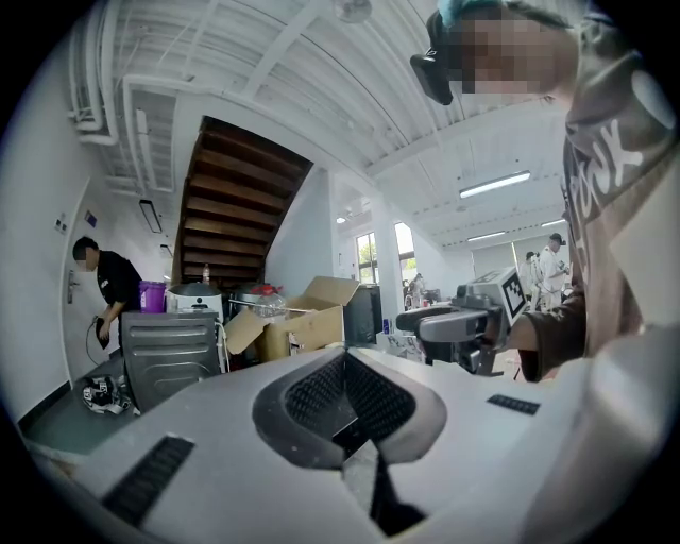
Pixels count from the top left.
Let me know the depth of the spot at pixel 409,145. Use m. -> I'd estimate 1.56 m.
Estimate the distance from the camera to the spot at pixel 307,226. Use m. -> I'd estimate 1.88 m.
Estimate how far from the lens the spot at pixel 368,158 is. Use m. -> 1.85 m.
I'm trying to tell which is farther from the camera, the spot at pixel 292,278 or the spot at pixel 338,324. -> It's the spot at pixel 292,278.
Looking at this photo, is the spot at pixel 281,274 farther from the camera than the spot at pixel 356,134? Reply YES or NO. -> YES
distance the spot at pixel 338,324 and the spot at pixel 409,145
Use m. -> Approximately 2.15 m.
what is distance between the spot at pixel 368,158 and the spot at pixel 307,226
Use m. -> That's roughly 1.21 m.
